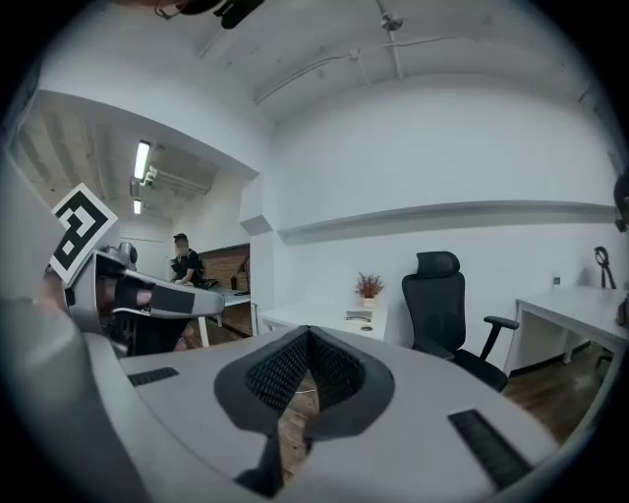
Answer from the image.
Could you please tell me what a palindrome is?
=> A palindrome is a word or phrase that reads the same forwards and backwards, such as "level".
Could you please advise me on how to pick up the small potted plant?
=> Grip it gently by the pot rather than by its leaves, and keep it upright.
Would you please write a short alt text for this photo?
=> Fisheye view past a gripper into a white office with desks, a black chair and a person in the background.
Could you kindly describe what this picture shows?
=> A wide-angle view from a gripper with dark textured fingers shows a white-walled office with white desks, a black office chair, a reddish plant, a black-and-white square marker on a device at the left, and a person in dark clothes and a cap further back.
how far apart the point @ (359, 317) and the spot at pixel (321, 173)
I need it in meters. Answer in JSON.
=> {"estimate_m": 1.2}
